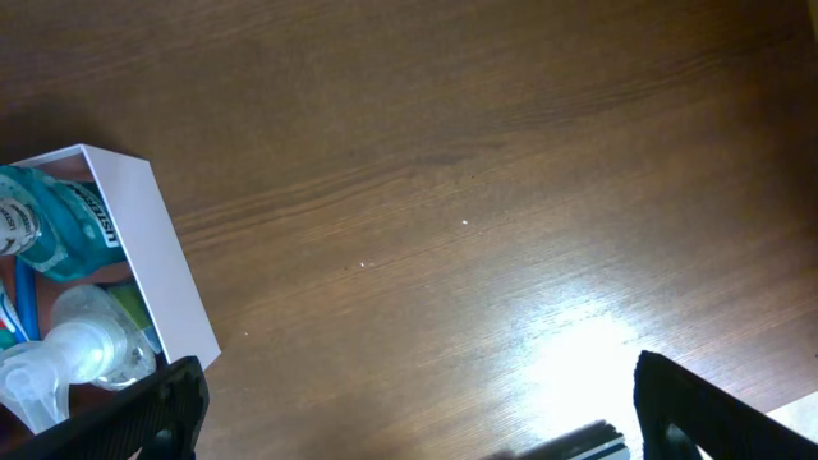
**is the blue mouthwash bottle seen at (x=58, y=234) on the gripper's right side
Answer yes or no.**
No.

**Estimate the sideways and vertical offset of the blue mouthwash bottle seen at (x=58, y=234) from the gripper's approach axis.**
20.9 centimetres to the left; 3.4 centimetres down.

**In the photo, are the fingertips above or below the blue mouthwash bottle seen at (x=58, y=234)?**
Below.

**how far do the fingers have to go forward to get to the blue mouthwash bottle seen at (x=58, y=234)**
Approx. 14.9 centimetres.

